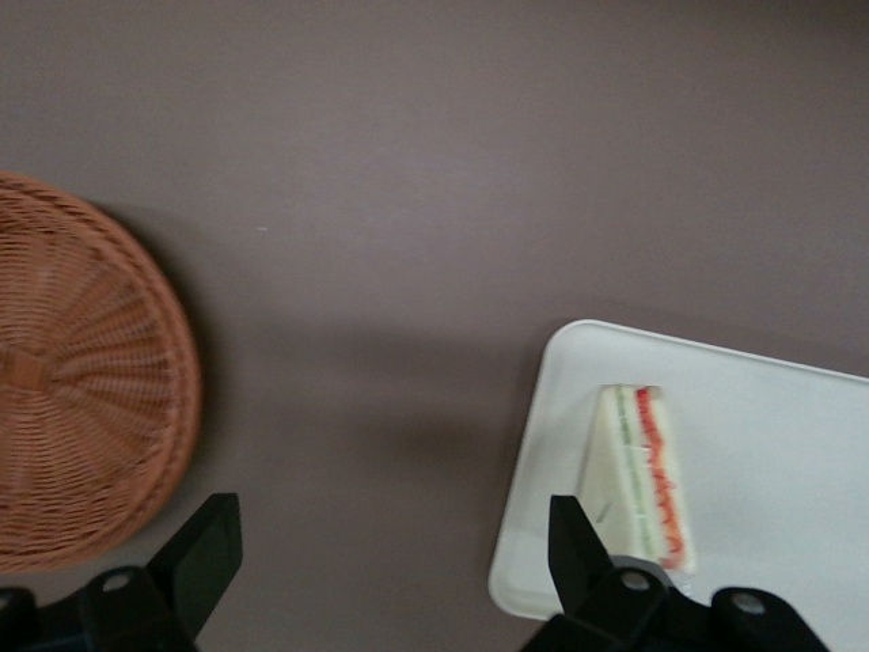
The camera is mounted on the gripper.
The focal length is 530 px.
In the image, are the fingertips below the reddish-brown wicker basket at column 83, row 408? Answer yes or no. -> Yes.
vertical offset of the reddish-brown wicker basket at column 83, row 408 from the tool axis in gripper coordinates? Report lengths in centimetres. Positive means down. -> 5.0
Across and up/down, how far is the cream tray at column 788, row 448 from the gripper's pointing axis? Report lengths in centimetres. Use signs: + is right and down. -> [31.4, 9.3]
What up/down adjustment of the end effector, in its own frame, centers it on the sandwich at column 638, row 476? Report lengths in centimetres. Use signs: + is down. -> 8.7
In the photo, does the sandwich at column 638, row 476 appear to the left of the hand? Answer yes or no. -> No.
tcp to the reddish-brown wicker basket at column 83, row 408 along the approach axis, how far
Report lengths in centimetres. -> 25.2
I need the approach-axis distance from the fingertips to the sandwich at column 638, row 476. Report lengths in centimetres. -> 20.5
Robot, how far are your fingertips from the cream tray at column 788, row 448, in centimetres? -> 42.5
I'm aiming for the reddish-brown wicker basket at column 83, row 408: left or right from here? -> left
